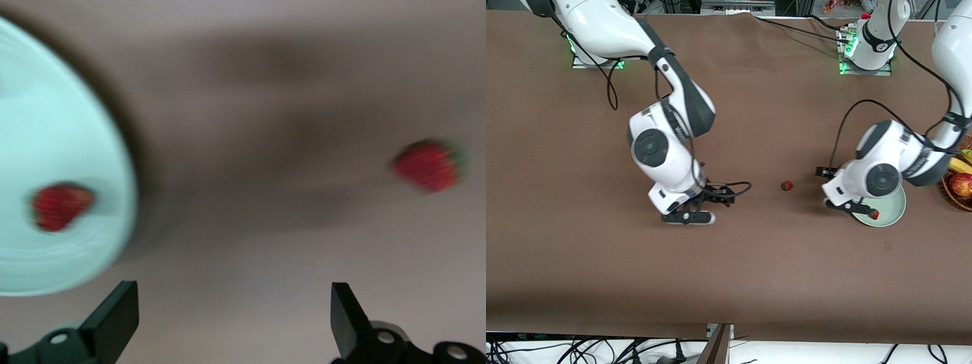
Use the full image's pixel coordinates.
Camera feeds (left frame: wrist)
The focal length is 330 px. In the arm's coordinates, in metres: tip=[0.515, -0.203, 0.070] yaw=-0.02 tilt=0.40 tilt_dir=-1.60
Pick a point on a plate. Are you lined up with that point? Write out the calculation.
Plate: at (35, 128)
Going straight down, the gripper lands at: (240, 203)
Offset right in the picture ≈ -0.123 m
Offset up in the picture ≈ 0.061 m
Picture right, in the arm's axes = (cos(yaw), sin(yaw)) = (cos(-0.02), sin(-0.02)) = (1.000, -0.020)
Picture up, in the arm's axes = (-sin(yaw), cos(yaw)) = (0.020, 1.000)
Move = offset right × picture right + offset up × picture up = -0.123 × (1.000, -0.020) + 0.061 × (0.020, 1.000) = (-0.122, 0.063) m
New position = tip + move = (0.515, -0.203) + (-0.122, 0.063) = (0.393, -0.140) m
Distance to move = √((-0.122)² + 0.063²) = 0.137 m
Lined up (within 0.02 m)? 0.137 ≥ 0.02, so no
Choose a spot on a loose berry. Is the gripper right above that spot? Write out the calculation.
Loose berry: at (428, 166)
Going straight down, the gripper lands at: (240, 203)
Offset right in the picture ≈ 0.120 m
Offset up in the picture ≈ 0.032 m
Picture right, in the arm's axes = (cos(yaw), sin(yaw)) = (cos(-0.02), sin(-0.02)) = (1.000, -0.020)
Picture up, in the arm's axes = (-sin(yaw), cos(yaw)) = (0.020, 1.000)
Move = offset right × picture right + offset up × picture up = 0.120 × (1.000, -0.020) + 0.032 × (0.020, 1.000) = (0.121, 0.030) m
New position = tip + move = (0.515, -0.203) + (0.121, 0.030) = (0.636, -0.173) m
Distance to move = √(0.121² + 0.030²) = 0.125 m
Lined up (within 0.02 m)? 0.125 ≥ 0.02, so no
